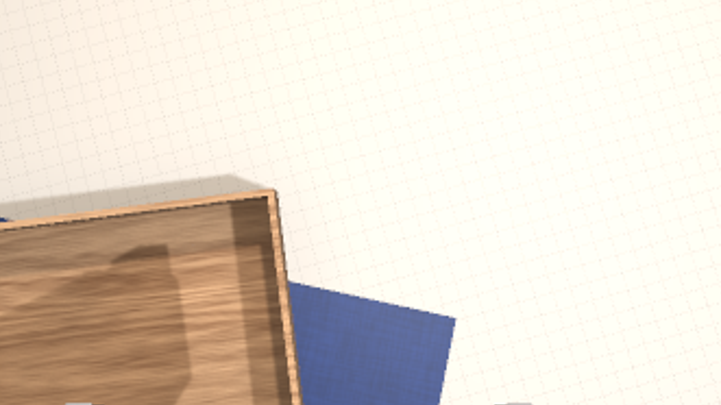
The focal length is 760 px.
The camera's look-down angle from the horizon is 85°.
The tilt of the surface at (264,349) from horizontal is 0°.
